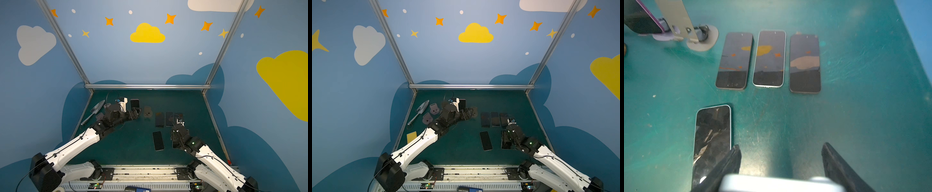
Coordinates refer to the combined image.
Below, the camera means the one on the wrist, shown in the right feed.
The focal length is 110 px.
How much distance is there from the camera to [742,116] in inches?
9.06

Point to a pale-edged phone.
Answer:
(712, 141)

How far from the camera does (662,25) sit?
26.3cm

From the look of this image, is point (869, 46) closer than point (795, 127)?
No

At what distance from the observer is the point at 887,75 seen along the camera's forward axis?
251 mm

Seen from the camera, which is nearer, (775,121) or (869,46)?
(775,121)

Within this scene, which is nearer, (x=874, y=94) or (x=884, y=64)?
(x=874, y=94)

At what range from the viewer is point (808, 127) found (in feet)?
0.72

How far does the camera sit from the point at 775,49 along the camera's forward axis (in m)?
0.27

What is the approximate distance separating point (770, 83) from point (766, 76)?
21 millimetres

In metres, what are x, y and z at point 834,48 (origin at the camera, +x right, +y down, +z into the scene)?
(0.142, -0.095, 0.277)

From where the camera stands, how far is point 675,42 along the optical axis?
0.957ft

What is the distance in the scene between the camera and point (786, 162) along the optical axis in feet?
0.66

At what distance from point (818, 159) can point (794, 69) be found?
179 millimetres

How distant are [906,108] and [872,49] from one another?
0.14 m

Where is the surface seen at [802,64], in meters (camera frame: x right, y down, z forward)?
(0.057, -0.052, 0.260)

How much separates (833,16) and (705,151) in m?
0.44

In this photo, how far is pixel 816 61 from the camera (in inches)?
10.30
